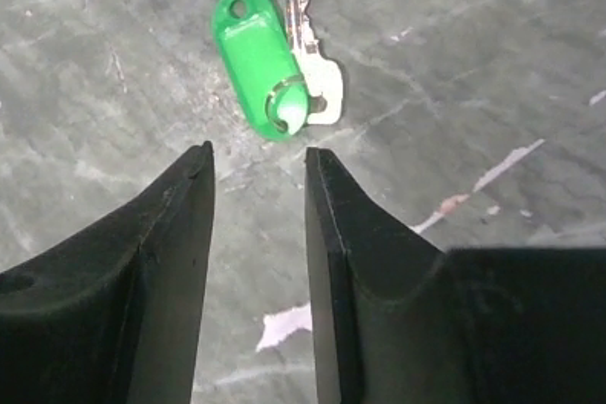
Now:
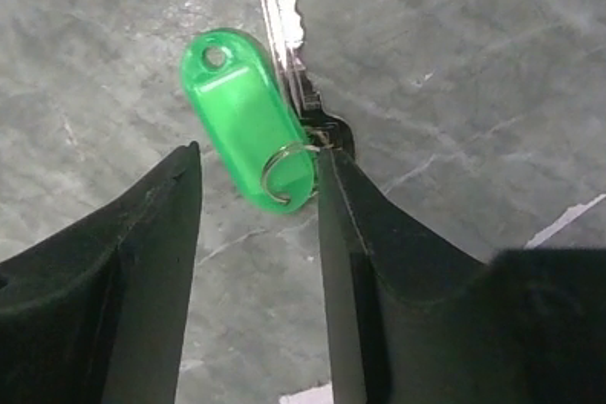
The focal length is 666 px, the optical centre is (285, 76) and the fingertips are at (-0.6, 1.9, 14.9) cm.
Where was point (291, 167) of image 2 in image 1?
[290, 98]
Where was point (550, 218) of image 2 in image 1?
[497, 158]
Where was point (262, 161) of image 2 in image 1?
[268, 93]
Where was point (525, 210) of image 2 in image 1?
[478, 150]
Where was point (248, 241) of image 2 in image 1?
[251, 168]
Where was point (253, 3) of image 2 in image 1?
out of view
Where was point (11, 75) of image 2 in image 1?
[79, 19]
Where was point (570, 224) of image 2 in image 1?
[514, 164]
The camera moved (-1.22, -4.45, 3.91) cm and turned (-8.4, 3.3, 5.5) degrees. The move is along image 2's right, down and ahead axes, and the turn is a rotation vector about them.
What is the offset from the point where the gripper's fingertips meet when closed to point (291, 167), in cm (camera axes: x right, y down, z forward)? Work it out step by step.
Same point in image 1: (290, 98)
Lens distortion: small
With the camera's turn undone = (290, 98) rotated by (8.4, -3.3, -5.5) degrees = (249, 1)
Disparity in y = 1 − 167 = -166 px
Pixels from centre = 1 − 76 = -75 px
Depth = (focal length × move down − pixels from centre × move ahead) ÷ disparity = (666 × (-4.45) − (-75) × 3.91) ÷ (-166) = (-2963.7 − (-293.25)) ÷ (-166) = -2670.45 ÷ (-166) = 16.1 cm
Right of the camera = (x − centre x) × depth ÷ focal length = (291 − 285) × 16.1 ÷ 666 = 0.1 cm
Down from the camera = (y − centre y) × depth ÷ focal length = (167 − 76) × 16.1 ÷ 666 = 2.2 cm
From the fingertips = (right, down, depth) − fingertips = (0.1, 2.2, 16.1) − (-0.6, 1.9, 14.9) = (0.7, 0.3, 1.2) cm
Between the fingers? maybe
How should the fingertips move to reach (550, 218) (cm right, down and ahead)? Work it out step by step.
Same point in image 1: (497, 158)
Lens distortion: small
With the camera's turn undone = (497, 158) rotated by (8.4, -3.3, -5.5) degrees = (457, 41)
Disparity in y = 41 − 218 = -177 px
Pixels from centre = 41 − 76 = -35 px
Depth = (focal length × move down − pixels from centre × move ahead) ÷ disparity = (666 × (-4.45) − (-35) × 3.91) ÷ (-177) = (-2963.7 − (-136.85)) ÷ (-177) = -2826.85 ÷ (-177) = 16.0 cm
Right of the camera = (x − centre x) × depth ÷ focal length = (550 − 285) × 16.0 ÷ 666 = 6.4 cm
Down from the camera = (y − centre y) × depth ÷ focal length = (218 − 76) × 16.0 ÷ 666 = 3.4 cm
From the fingertips = (right, down, depth) − fingertips = (6.4, 3.4, 16.0) − (-0.6, 1.9, 14.9) = (7.0, 1.5, 1.1) cm
Between the fingers? no
